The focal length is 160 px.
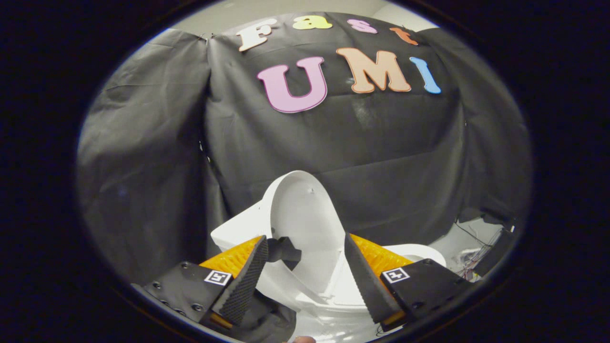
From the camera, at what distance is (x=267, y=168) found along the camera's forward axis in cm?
67.3

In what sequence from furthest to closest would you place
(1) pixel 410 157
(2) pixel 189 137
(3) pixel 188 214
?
(1) pixel 410 157 → (2) pixel 189 137 → (3) pixel 188 214

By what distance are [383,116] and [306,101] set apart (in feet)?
1.16

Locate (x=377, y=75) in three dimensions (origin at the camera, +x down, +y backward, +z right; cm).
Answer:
(-53.0, -51.0, 31.0)

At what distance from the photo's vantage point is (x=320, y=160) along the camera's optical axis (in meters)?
0.67

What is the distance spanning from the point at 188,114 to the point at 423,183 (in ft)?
3.95

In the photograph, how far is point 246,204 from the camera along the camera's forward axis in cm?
67.4

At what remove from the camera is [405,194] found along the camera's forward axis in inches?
27.26

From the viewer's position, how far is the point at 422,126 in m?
0.60

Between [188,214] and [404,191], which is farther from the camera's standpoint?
[404,191]

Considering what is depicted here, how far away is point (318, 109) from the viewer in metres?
0.61

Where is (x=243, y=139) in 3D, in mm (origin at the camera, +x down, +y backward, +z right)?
(-198, -647, -295)

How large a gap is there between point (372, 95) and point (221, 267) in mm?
772

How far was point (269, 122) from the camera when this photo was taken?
2.073 feet

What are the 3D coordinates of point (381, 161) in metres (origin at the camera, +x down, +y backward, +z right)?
(-0.087, -0.657, 0.331)

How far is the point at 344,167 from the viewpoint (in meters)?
0.67

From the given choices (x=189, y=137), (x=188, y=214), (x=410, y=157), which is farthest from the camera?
(x=410, y=157)

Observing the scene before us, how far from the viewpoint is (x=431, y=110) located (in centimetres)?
56.3

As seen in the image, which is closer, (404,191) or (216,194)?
(216,194)

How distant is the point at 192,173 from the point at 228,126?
11.84 inches

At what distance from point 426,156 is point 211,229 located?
1.08 m

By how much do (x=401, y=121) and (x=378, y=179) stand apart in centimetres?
34.5
